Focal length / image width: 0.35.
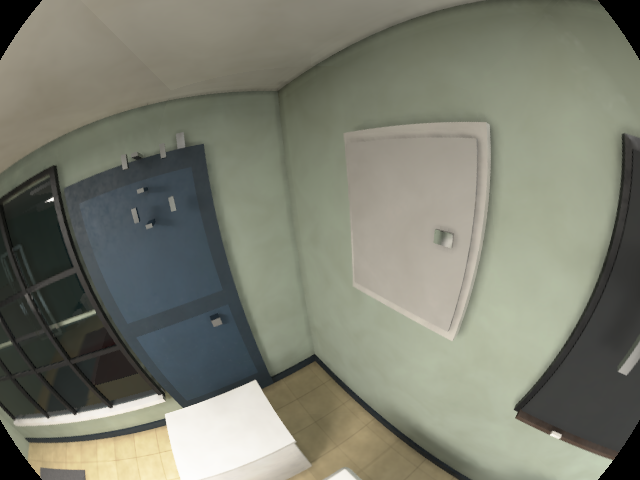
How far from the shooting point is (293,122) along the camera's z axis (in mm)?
1318

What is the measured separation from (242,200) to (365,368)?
1.539 m

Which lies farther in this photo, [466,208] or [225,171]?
[225,171]

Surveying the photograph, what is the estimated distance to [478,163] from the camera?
1.631ft

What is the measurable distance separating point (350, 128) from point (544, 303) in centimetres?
106.8

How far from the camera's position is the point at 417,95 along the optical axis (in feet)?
2.038

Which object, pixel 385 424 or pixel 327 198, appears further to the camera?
pixel 385 424

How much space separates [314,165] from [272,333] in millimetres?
1505

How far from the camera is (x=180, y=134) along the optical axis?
1049mm

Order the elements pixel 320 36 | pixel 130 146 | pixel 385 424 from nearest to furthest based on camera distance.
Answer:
pixel 320 36
pixel 130 146
pixel 385 424

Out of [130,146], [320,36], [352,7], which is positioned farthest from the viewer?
[130,146]

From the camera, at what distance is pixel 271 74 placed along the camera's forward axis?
102.3 cm

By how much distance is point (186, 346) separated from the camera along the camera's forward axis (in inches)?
53.63

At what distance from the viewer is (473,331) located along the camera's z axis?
68.9 cm

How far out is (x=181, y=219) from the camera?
118.6 centimetres

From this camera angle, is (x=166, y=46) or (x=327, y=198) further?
(x=327, y=198)

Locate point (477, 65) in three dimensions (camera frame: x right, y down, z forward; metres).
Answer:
(0.481, -0.533, 0.400)

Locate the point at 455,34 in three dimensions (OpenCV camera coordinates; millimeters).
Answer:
(439, -666, 393)

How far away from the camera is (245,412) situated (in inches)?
38.81

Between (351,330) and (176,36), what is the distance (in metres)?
1.869

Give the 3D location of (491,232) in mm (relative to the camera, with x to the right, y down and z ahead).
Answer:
(556, -24, 567)

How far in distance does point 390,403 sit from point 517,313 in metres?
1.288

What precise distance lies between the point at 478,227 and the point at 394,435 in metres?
1.936
